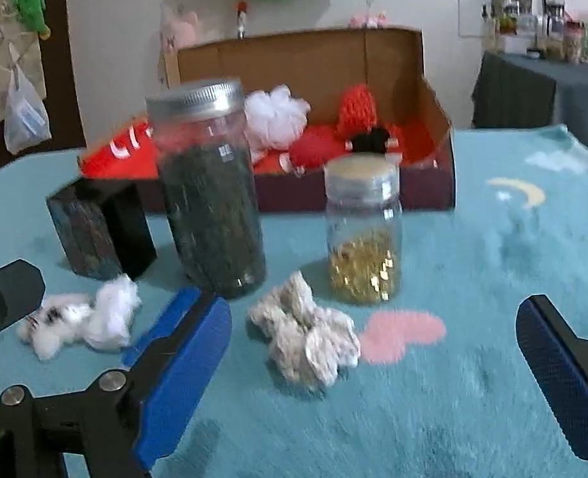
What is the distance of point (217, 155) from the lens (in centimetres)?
20.6

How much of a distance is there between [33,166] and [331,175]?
0.649 metres

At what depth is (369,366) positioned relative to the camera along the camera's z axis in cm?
18.6

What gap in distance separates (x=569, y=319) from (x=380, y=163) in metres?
0.140

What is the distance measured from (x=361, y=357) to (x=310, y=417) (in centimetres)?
4.3

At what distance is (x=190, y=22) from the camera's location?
4.438 feet

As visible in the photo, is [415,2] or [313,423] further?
[415,2]

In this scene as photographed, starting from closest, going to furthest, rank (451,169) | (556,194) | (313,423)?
1. (313,423)
2. (451,169)
3. (556,194)

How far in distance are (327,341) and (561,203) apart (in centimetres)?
26.0

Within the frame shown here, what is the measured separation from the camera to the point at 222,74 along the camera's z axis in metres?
0.534

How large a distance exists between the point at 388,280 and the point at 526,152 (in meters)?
0.310

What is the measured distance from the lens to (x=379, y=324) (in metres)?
0.211

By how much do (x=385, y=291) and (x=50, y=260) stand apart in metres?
0.285

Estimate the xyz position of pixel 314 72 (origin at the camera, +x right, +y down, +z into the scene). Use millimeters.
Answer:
(23, -227, 508)

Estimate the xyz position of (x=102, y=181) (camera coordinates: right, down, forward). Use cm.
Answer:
(-14.4, -3.7, 26.8)

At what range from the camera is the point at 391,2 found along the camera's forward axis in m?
1.212

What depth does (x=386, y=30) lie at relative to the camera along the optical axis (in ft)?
1.504

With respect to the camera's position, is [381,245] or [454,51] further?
[454,51]

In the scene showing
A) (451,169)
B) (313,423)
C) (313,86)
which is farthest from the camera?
(313,86)

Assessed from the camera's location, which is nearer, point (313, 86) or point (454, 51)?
point (313, 86)

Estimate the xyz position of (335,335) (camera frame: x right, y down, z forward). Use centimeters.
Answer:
(1.7, 4.3, 17.1)

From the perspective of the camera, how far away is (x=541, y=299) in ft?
0.303

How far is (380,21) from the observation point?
1.214 m
